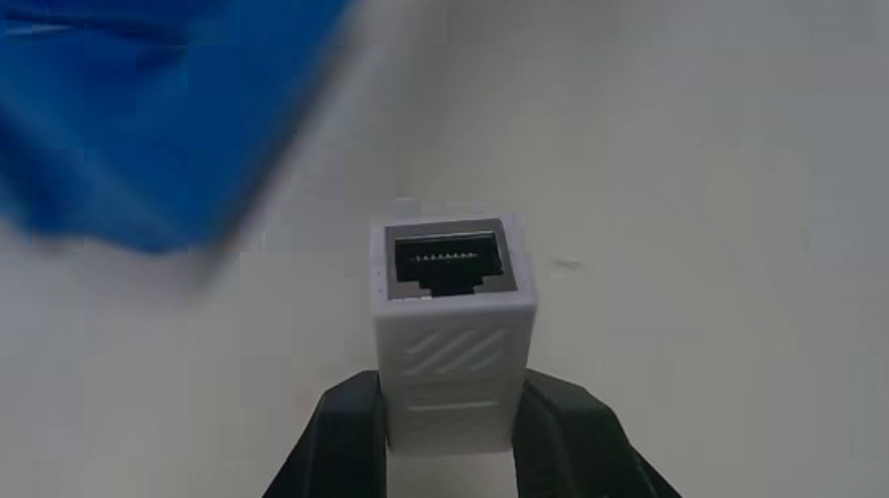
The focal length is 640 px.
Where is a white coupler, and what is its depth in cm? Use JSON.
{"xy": [454, 338], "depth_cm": 8.2}
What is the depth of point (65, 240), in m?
0.180
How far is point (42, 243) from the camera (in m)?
0.179
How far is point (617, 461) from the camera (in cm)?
6.9
